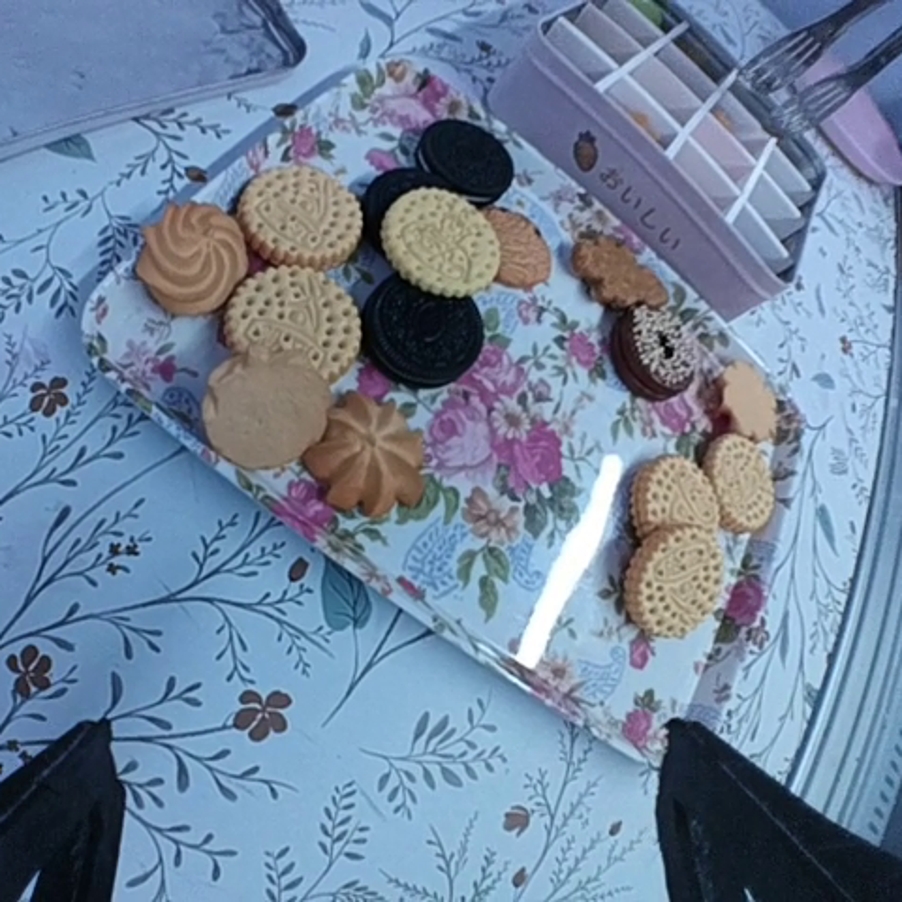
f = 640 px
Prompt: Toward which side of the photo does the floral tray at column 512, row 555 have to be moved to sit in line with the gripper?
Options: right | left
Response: left

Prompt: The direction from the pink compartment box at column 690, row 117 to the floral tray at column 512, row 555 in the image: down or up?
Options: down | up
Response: down

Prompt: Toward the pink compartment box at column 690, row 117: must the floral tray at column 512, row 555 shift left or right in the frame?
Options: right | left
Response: right

